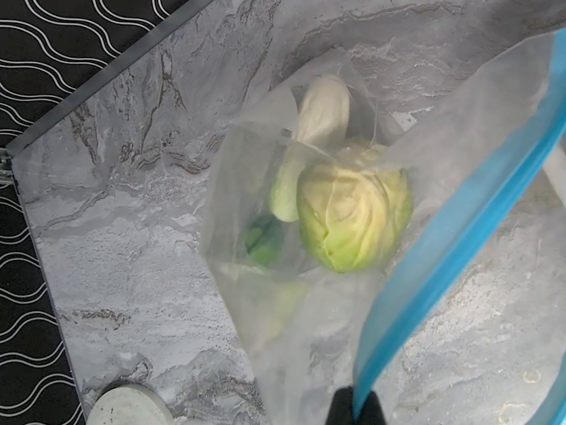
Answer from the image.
(1) Looking at this photo, is pixel (x=467, y=336) farther from the camera than pixel (x=191, y=210)? Yes or no?
Solution: no
(2) Is pixel (x=27, y=321) farther from the camera than pixel (x=54, y=47), or is it the other way around?
Solution: pixel (x=27, y=321)
(3) depth from camera for pixel (x=109, y=306)
Answer in m.
Solution: 0.476 meters
